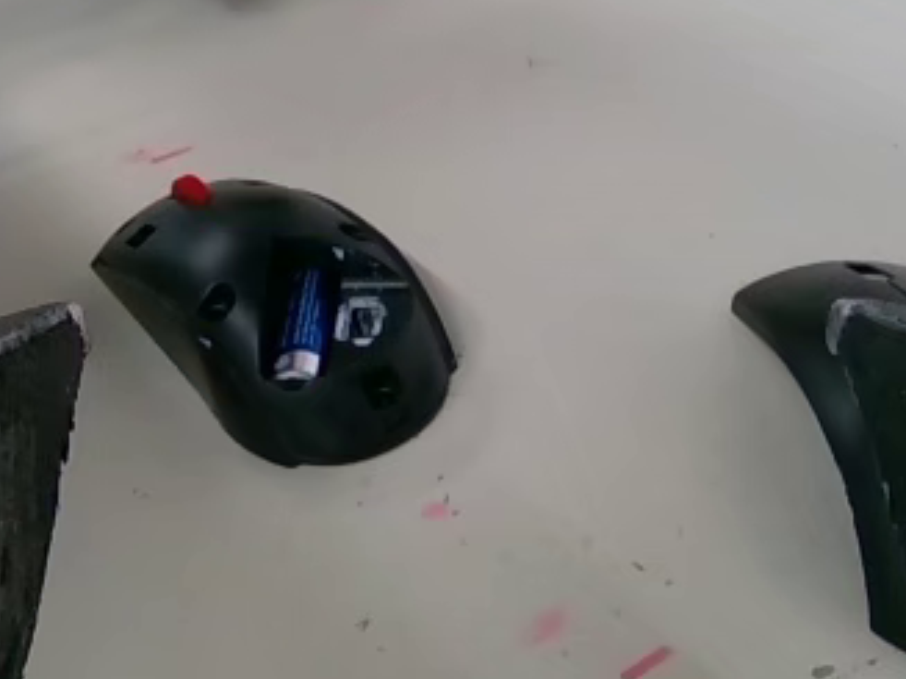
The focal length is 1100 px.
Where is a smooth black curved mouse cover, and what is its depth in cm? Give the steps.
Pixel: (203, 270)
Endpoints: (197, 390), (380, 238)
Size in pixels = sqrt((380 - 197)**2 + (390 - 238)**2) = 238 px
Physical size ~ 5.8 cm
Depth = focal length * physical size / size in pixels = 1100 * 5.8 / 238 = 26.8 cm
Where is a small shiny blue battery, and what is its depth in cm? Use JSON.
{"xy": [308, 303], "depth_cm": 25.6}
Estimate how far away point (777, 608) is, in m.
0.21
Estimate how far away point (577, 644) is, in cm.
20.5
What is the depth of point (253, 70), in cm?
40.2
